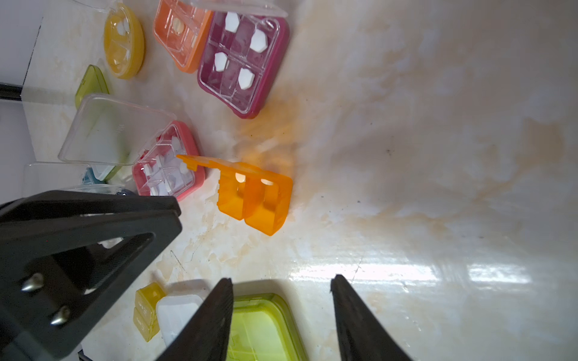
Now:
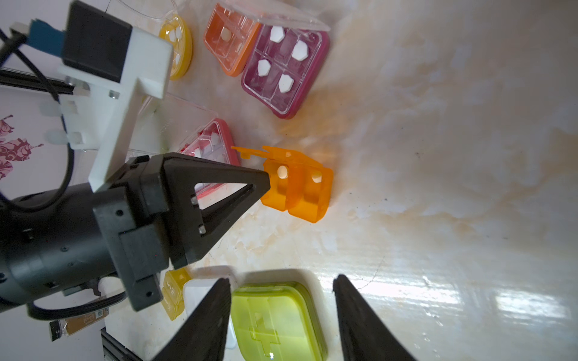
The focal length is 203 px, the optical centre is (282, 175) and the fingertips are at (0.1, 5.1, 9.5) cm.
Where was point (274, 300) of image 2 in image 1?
[249, 316]
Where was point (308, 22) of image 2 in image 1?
[263, 7]
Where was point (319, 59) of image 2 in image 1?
[279, 50]
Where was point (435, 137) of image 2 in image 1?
[406, 132]
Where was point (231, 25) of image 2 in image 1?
[183, 14]
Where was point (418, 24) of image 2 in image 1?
[382, 7]
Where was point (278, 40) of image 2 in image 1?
[234, 30]
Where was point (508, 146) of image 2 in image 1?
[480, 139]
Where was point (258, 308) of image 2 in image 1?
[234, 326]
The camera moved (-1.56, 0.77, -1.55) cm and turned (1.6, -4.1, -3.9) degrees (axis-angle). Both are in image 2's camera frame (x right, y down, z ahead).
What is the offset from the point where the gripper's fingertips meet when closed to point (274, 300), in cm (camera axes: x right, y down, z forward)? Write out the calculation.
Match in image 1: (249, 316)
Lens distortion: small, but non-square pixels can throw off triangulation
Estimated depth ≈ 18.8 cm
Right of the camera ≈ -0.8 cm
Down from the camera ≈ 10.8 cm
From the fingertips = (right, down, depth) − fingertips = (-0.8, 10.8, 18.8) − (0.1, 5.1, 9.5) = (-0.9, 5.7, 9.3) cm
Would closing now pinch that exact spot? no
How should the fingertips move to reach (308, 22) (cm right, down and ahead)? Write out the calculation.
Match in image 1: (263, 7)
Lens distortion: small, but non-square pixels can throw off triangulation
Estimated depth ≈ 14.8 cm
Right of the camera ≈ 1.9 cm
Down from the camera ≈ -10.5 cm
From the fingertips = (right, down, depth) − fingertips = (1.9, -10.5, 14.8) − (0.1, 5.1, 9.5) = (1.8, -15.6, 5.3) cm
Would closing now pinch that exact spot? no
